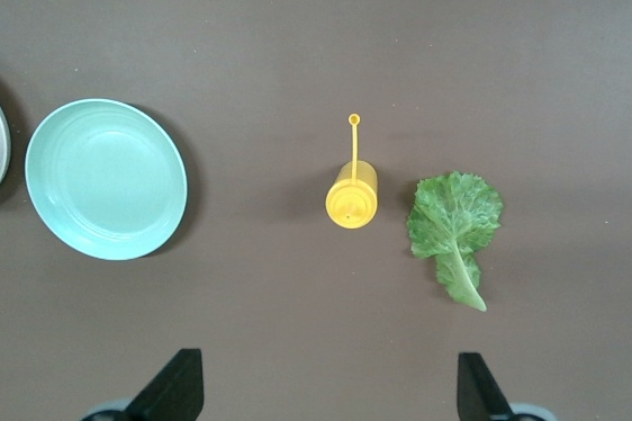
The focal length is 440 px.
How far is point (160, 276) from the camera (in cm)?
57.7
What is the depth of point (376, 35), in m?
0.503
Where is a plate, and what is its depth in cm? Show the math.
Location: (106, 178)
Endpoints: (26, 179), (186, 179)
Size in the image = 186 - 26 = 160 px
Real size ≈ 19.7 cm
Distance = focal length * real size / size in the image = 440 * 19.7 / 160 = 54.2 cm
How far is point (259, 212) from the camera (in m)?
0.553
